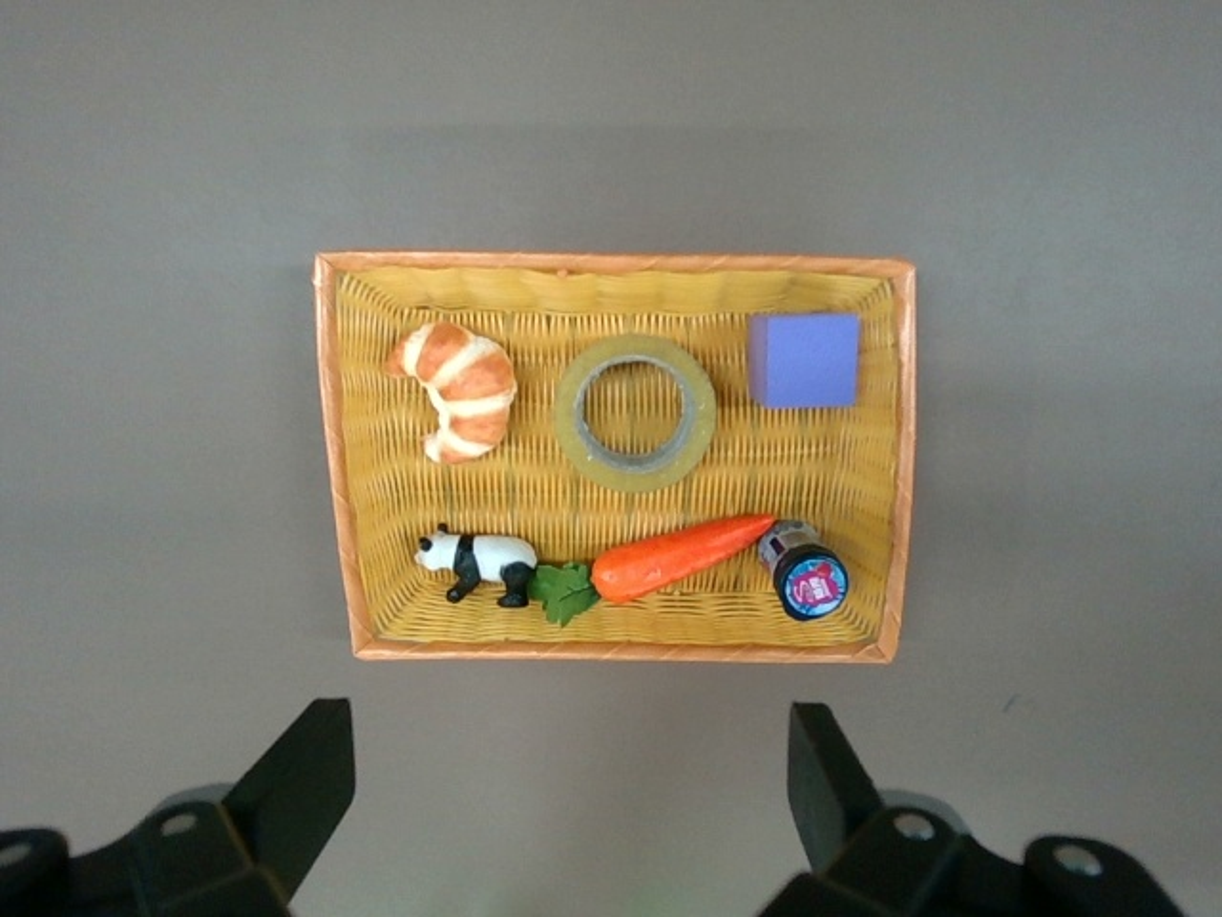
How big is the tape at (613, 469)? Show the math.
True span ≈ 11.0 cm
Opposite edges: (554, 413), (715, 413)
Span in the image = 715 - 554 = 161 px
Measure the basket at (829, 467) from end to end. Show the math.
True span ≈ 39.7 cm
Opposite edges: (329, 454), (912, 459)
Span in the image = sqrt((912 - 329)^2 + (459 - 454)^2) = 583 px
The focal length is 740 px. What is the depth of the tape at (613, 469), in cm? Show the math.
Distance = focal length * true span / span in the image = 740 * 11.0 / 161 = 50.6 cm
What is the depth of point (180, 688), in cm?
60.0
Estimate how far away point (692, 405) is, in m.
0.51
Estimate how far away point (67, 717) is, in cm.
60.3
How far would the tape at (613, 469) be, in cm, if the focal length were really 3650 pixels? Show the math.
Distance = focal length * true span / span in the image = 3650 * 11.0 / 161 = 249.4 cm
